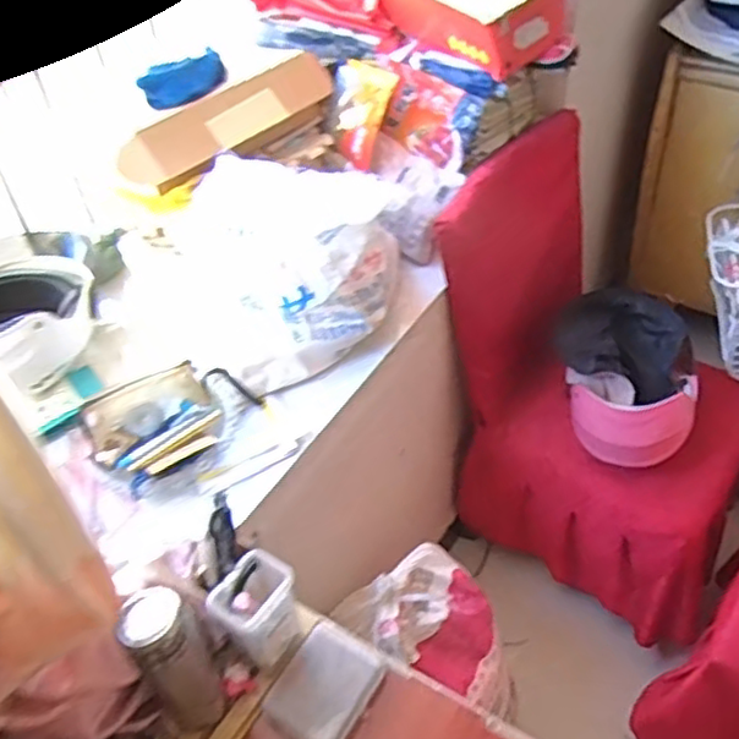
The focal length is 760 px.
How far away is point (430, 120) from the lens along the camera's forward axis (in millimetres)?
1346

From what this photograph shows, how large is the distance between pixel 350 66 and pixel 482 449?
0.78m

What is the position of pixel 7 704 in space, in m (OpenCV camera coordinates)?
(-0.318, 0.294, 0.671)

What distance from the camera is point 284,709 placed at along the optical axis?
0.81 m

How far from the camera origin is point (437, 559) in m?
1.18

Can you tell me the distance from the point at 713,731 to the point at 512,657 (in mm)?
468

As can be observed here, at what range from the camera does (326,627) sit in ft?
2.90

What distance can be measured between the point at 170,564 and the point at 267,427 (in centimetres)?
28.5

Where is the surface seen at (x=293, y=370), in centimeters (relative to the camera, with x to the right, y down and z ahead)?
(-11.3, 0.1, 112.5)

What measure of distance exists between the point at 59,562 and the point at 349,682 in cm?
37.5

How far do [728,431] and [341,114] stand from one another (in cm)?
97.4

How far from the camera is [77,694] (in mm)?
717

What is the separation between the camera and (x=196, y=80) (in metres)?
1.25

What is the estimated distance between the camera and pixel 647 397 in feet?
4.68

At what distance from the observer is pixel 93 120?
1413mm

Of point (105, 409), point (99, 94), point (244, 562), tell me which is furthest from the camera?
point (99, 94)

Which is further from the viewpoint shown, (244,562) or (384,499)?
(384,499)

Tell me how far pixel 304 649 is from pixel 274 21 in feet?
3.84

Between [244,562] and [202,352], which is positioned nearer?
[244,562]

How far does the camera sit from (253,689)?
0.84 m

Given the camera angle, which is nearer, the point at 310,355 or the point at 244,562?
the point at 244,562

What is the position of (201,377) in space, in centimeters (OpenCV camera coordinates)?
(-24.0, 1.1, 109.0)

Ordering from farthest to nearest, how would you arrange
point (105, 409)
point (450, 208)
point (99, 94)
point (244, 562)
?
1. point (99, 94)
2. point (450, 208)
3. point (105, 409)
4. point (244, 562)
